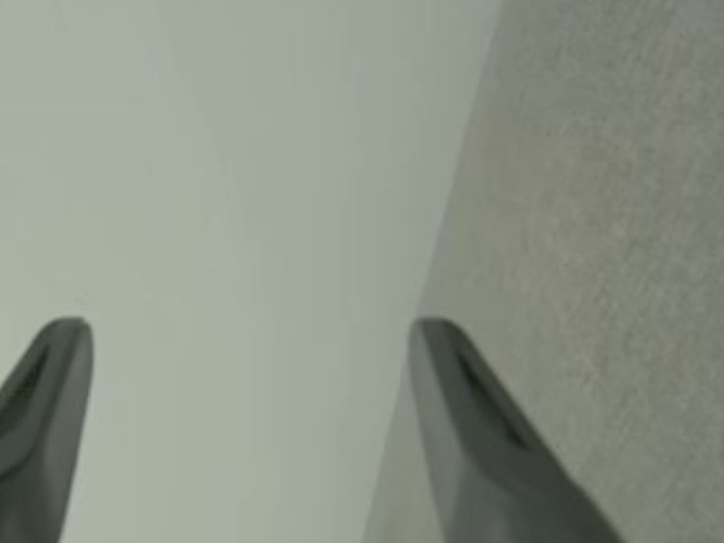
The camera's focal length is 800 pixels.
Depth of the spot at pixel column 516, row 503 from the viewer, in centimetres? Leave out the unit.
7.9

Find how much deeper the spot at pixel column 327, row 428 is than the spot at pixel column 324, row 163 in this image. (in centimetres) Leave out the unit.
17.4

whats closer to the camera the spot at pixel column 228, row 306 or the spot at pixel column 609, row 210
spot at pixel column 609, row 210

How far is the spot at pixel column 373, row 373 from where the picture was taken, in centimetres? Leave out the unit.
80.0

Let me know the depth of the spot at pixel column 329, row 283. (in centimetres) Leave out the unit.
73.0

